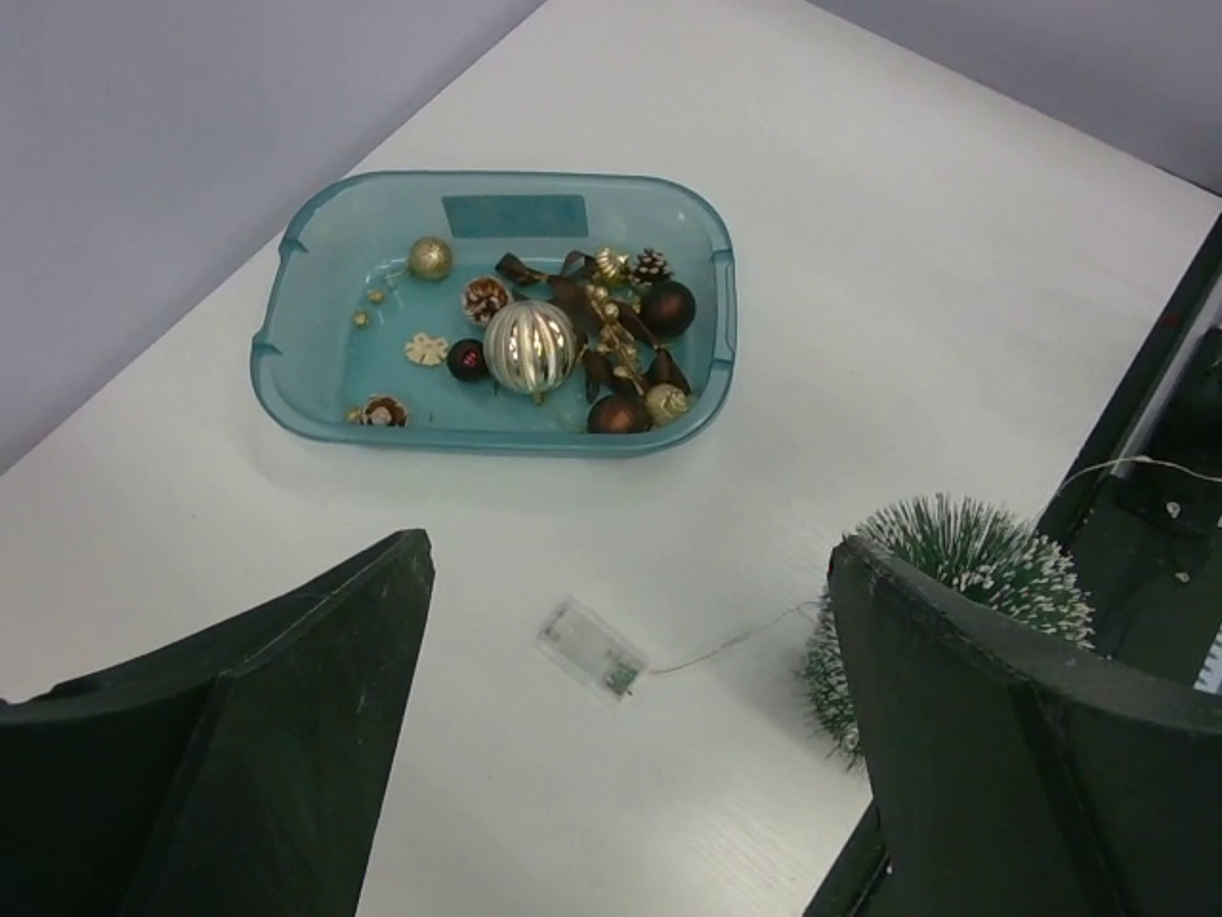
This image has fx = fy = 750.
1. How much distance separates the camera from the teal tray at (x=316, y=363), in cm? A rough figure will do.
62cm
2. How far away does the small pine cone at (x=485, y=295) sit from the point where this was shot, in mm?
635mm
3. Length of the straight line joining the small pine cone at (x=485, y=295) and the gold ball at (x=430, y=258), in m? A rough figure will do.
0.07m
